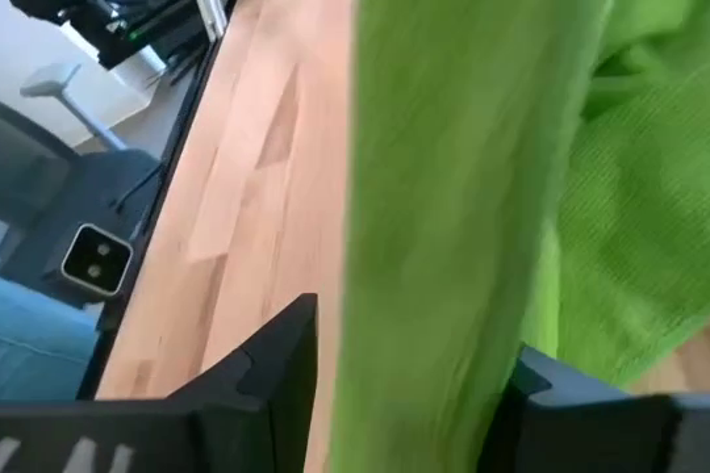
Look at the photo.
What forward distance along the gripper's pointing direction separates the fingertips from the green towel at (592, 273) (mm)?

42mm

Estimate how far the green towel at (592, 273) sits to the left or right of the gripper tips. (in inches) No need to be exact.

right 3in

